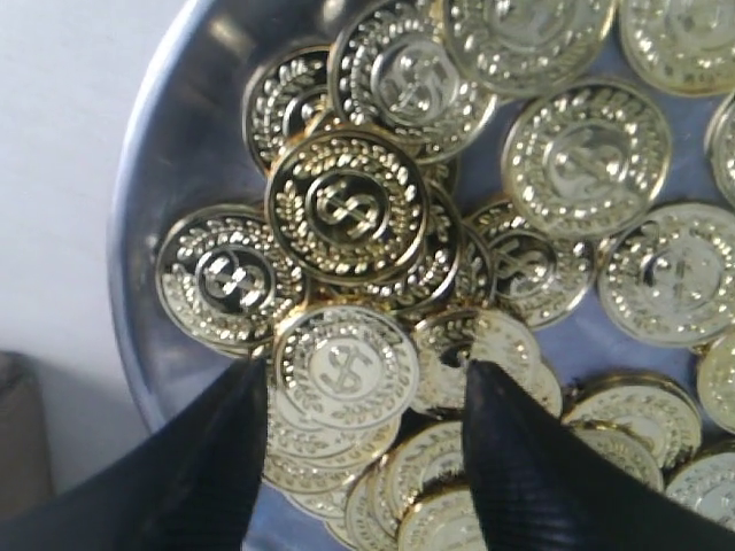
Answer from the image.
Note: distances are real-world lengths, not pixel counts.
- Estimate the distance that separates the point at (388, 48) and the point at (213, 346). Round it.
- ~8 cm
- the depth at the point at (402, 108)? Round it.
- I'd estimate 11 cm.
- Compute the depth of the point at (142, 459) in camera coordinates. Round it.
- About 8 cm from the camera.
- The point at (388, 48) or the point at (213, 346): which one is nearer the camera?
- That would be the point at (388, 48).
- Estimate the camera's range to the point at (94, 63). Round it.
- Close to 12 cm.
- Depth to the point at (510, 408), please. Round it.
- Looks like 9 cm.
